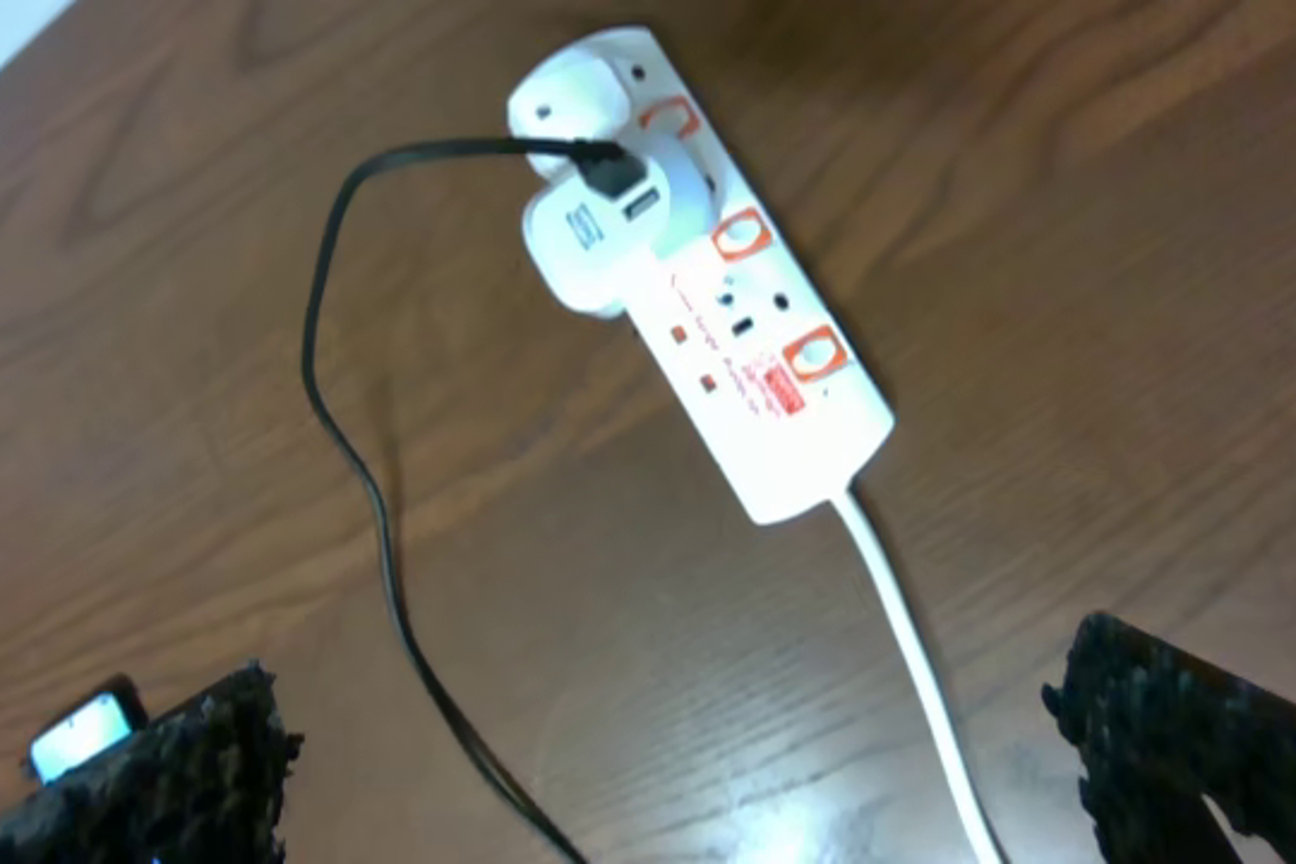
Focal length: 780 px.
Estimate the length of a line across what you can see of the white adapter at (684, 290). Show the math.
Real span ≈ 20.7 cm
Endpoints: (540, 66), (820, 502)
Span in pixels = √((820 − 540)² + (502 − 66)²) = 518 px
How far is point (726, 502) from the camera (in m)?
0.324
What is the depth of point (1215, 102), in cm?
27.6
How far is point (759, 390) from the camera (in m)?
0.295
